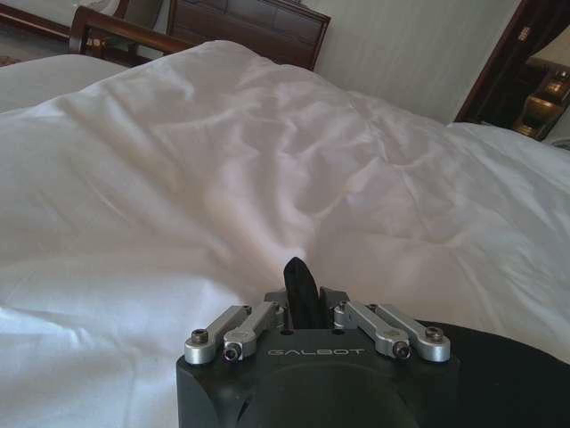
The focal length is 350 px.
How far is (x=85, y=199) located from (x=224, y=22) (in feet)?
9.21

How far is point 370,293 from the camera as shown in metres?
0.28

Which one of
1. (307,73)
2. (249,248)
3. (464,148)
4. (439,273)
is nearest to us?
(249,248)

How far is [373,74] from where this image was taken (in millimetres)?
3280

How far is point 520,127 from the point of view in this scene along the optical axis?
227.2 centimetres

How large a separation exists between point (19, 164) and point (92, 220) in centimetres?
6.0

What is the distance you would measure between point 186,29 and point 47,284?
2928 millimetres

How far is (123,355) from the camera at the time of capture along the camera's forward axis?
6.61 inches

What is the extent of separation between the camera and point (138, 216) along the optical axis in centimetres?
24.5

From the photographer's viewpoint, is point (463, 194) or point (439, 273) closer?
point (439, 273)

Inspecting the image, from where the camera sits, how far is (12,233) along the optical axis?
173mm

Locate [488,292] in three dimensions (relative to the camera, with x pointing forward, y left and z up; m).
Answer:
(0.349, -0.202, -0.073)

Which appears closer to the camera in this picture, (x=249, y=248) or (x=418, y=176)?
(x=249, y=248)

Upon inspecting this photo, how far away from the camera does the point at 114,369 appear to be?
6.39 inches

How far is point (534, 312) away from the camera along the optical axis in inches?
14.00

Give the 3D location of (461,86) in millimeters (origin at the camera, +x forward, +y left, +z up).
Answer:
(3348, -1684, 1278)

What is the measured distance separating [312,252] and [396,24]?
11.141ft

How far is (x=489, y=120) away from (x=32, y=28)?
148.30 inches

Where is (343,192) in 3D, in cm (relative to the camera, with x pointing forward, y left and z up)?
(46.0, -7.5, 3.5)

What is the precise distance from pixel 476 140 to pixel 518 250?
0.84 meters

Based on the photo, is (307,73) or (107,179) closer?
(107,179)

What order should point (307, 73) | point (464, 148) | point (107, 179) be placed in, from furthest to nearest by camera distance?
point (307, 73) → point (464, 148) → point (107, 179)

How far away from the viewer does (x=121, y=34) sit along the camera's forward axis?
1.29m
